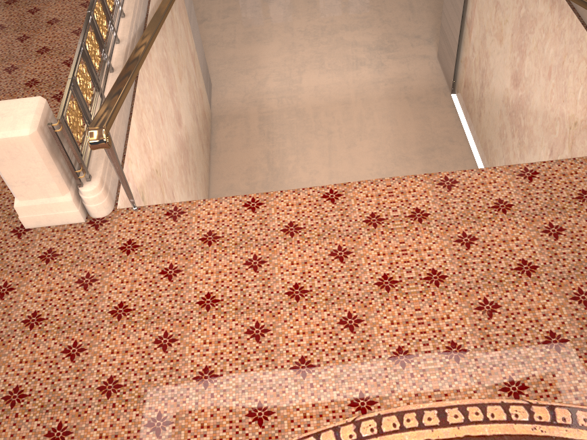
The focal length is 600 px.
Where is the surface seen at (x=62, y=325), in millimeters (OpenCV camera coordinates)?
(-1464, 668, 3730)

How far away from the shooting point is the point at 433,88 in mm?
9985

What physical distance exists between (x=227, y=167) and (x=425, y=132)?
3064 mm

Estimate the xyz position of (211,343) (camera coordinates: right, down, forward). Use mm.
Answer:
(-496, 745, 3537)

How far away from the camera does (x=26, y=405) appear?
3363 mm

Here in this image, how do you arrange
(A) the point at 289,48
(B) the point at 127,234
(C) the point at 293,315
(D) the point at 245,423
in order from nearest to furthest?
(D) the point at 245,423, (C) the point at 293,315, (B) the point at 127,234, (A) the point at 289,48

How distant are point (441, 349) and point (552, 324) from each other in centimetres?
67

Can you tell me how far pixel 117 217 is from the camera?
4351 millimetres

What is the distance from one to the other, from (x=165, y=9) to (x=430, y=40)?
19.9ft

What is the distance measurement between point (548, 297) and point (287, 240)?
1.68 m

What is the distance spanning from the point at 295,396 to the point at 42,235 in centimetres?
227

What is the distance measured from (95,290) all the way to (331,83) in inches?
286

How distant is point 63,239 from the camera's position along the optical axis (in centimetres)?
425

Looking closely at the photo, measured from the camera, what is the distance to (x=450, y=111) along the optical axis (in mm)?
9554

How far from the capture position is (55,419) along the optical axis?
129 inches

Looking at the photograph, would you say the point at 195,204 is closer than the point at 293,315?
No

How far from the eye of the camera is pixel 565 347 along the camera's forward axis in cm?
331

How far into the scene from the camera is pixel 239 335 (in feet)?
11.7

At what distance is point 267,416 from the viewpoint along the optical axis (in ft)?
10.4

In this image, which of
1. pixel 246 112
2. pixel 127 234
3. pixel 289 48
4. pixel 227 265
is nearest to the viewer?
pixel 227 265

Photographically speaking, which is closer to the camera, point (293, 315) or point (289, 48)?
point (293, 315)

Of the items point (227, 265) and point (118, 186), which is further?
point (118, 186)

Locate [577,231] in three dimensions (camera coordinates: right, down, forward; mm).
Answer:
(1843, 76, 3872)
